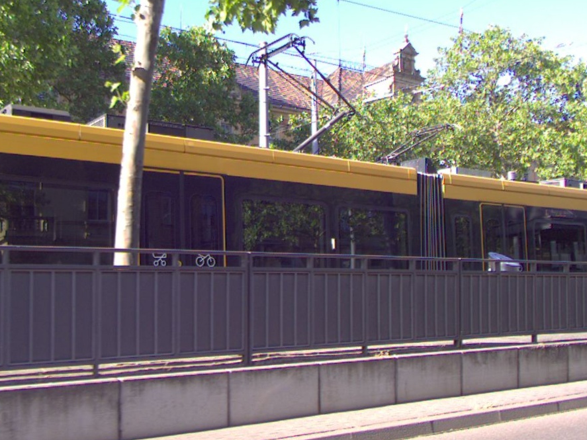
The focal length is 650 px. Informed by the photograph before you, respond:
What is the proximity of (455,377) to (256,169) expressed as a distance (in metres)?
4.72

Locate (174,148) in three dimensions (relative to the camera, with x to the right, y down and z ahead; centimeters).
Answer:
(-178, -103, 965)

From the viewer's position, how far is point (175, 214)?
10.4 m

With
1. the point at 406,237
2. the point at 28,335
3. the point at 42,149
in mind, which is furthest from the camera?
the point at 406,237

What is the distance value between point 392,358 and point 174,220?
474cm

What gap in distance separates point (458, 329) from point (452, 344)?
0.35 metres

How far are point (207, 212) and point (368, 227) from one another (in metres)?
6.31

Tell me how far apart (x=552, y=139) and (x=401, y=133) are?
942 cm

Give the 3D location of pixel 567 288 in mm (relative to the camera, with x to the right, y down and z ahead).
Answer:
(3415, 860, 8936)

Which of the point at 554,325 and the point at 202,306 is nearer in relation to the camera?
the point at 202,306

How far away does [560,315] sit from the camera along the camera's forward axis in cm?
880

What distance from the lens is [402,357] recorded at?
22.0 ft

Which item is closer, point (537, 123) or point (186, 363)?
point (186, 363)

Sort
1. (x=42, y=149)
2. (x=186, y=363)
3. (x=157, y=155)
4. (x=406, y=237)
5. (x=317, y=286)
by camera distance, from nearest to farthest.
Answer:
(x=186, y=363) < (x=317, y=286) < (x=42, y=149) < (x=157, y=155) < (x=406, y=237)

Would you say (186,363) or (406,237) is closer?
(186,363)

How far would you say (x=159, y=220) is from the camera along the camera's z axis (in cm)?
935

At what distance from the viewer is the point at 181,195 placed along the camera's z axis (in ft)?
39.5

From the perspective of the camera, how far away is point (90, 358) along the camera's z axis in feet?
15.7

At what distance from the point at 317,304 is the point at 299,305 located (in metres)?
0.24

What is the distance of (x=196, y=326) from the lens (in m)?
5.31

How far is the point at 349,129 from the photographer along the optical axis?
3838 cm

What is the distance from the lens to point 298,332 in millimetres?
6086

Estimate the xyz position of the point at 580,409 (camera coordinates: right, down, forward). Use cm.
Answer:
(293, 190, 723)
